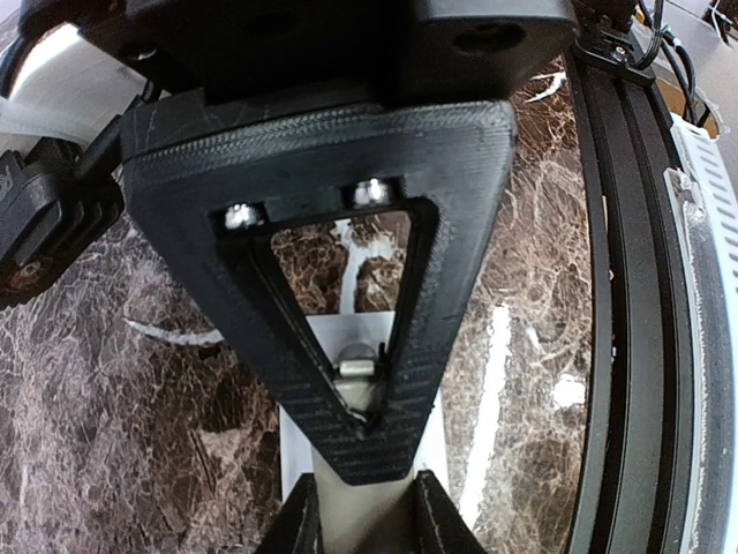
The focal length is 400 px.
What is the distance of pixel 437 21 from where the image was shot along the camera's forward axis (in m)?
0.03

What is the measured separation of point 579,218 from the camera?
16.2 cm

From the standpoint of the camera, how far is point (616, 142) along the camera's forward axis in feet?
0.61

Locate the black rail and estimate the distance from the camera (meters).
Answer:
[629, 290], 0.146 meters

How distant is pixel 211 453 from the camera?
0.388ft

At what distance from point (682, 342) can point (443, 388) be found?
0.379ft

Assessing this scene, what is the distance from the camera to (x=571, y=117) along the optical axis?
0.634 ft

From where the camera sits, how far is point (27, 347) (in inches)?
5.14

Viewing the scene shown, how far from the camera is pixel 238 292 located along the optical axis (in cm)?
6.4

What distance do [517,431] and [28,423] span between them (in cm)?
19.3

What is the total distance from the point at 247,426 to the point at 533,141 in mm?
184

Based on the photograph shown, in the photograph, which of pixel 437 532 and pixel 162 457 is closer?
pixel 437 532

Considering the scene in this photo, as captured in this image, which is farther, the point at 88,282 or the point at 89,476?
the point at 88,282

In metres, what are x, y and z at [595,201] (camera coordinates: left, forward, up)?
(-0.115, 0.167, 0.038)

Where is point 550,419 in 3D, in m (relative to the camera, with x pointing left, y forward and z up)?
(-0.068, 0.124, -0.050)

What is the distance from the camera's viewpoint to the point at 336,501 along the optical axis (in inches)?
3.34

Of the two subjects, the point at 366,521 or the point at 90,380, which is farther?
the point at 90,380

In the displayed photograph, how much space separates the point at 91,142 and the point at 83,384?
0.321ft
